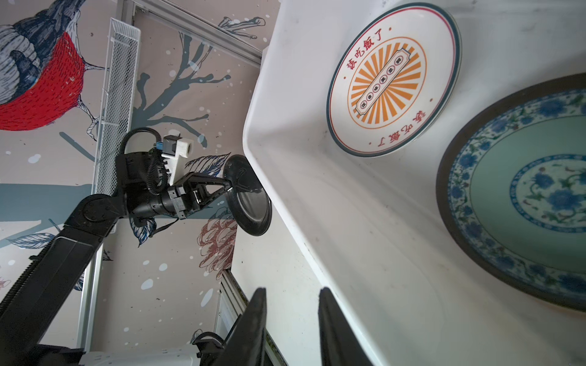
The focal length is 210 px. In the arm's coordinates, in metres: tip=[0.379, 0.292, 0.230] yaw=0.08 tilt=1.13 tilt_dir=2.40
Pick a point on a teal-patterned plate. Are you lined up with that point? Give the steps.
Teal-patterned plate: pixel (511, 187)
Where the gripper would land if lowered vertically: (457, 264)
Offset right in the picture ≈ 0.054 m
Offset up in the picture ≈ 0.063 m
Picture right, in the arm's axes = (cos(yaw), sin(yaw)) = (cos(0.08), sin(0.08)) = (0.997, 0.080)
Picture up, in the arm's axes = (-sin(yaw), cos(yaw)) = (-0.080, 0.997)
Move = offset right · picture right + offset up · picture up = 0.054 · (0.997, 0.080) + 0.063 · (-0.080, 0.997) = (0.049, 0.067) m
Target = tip + move = (0.379, 0.292) + (0.049, 0.067) = (0.428, 0.359) m
Length of the move = √(0.049² + 0.067²) = 0.083 m
Lined up (within 0.02 m)? 0.083 ≥ 0.02, so no
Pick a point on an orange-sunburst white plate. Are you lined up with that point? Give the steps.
Orange-sunburst white plate: pixel (395, 75)
Where the gripper would land if lowered vertically: (457, 264)
Offset right in the picture ≈ -0.020 m
Offset up in the picture ≈ 0.214 m
Picture right, in the arm's axes = (cos(yaw), sin(yaw)) = (cos(0.08), sin(0.08)) = (0.997, 0.080)
Picture up, in the arm's axes = (-sin(yaw), cos(yaw)) = (-0.080, 0.997)
Move = offset right · picture right + offset up · picture up = -0.020 · (0.997, 0.080) + 0.214 · (-0.080, 0.997) = (-0.037, 0.212) m
Target = tip + move = (0.379, 0.292) + (-0.037, 0.212) = (0.342, 0.504) m
Length of the move = √((-0.037)² + 0.212²) = 0.215 m
Lined up (within 0.02 m)? 0.215 ≥ 0.02, so no
